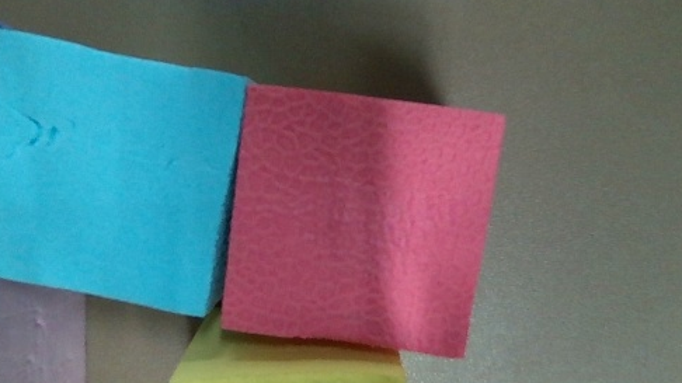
Which way, right or left in the camera view, would the pink block near (362, 202) need to slide to close the horizontal gap with the light blue block near (107, 156)?
left
Held up as a printed transparency and seen from its reverse side, which side of the light blue block near (107, 156) would the pink block near (362, 202) be on, left or right?
left
